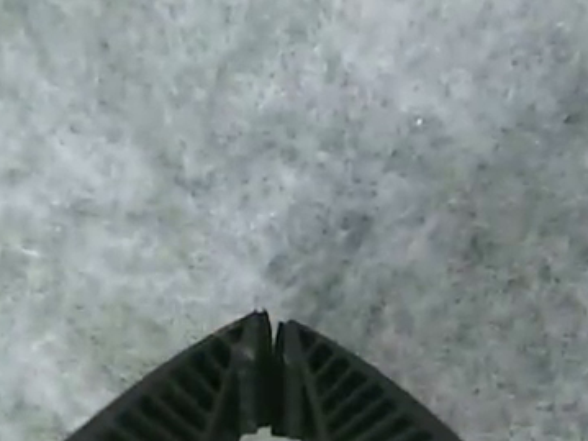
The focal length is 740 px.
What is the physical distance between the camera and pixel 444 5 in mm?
124

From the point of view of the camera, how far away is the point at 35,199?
0.127 meters

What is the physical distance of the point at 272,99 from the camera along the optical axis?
0.126m

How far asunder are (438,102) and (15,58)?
0.070 m

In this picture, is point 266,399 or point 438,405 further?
point 438,405

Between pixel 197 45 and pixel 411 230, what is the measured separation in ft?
0.161

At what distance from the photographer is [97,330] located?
0.133 meters

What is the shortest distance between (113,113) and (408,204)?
53 millimetres

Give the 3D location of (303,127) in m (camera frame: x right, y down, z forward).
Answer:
(0.002, -0.016, 0.127)

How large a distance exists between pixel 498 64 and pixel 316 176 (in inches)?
1.45

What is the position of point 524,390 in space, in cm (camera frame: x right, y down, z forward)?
(4.4, 3.3, 14.0)

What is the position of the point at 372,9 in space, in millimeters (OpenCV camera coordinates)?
(13, -35, 123)

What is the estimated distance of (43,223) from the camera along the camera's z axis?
0.128 meters

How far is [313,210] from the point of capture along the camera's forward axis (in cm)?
13.0

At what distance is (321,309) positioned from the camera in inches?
5.27

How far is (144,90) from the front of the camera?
124 millimetres

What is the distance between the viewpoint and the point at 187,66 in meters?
0.124

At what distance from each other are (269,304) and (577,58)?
0.069 m

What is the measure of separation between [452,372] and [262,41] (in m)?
0.070
